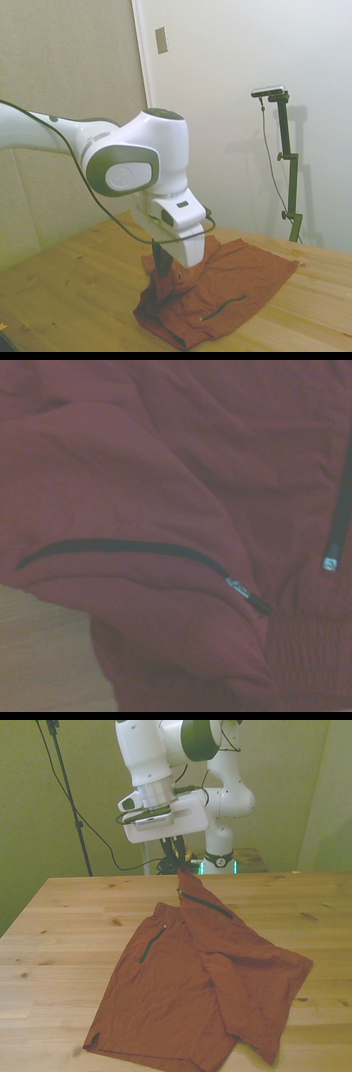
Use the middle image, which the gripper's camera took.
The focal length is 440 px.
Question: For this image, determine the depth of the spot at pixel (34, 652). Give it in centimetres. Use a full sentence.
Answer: The spot at pixel (34, 652) sits 27.2 centimetres from the camera.

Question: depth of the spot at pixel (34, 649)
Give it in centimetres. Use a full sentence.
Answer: From the viewpoint of this photo, the spot at pixel (34, 649) is 27.3 centimetres away.

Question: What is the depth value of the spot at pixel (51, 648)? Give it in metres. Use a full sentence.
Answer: The range from the camera to the spot at pixel (51, 648) is 0.270 metres.

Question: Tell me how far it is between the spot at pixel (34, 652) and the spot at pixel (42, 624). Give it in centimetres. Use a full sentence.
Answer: Taking depth into account, the spot at pixel (34, 652) and the spot at pixel (42, 624) are 1.8 centimetres apart.

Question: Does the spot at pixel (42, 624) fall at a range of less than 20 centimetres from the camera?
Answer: No

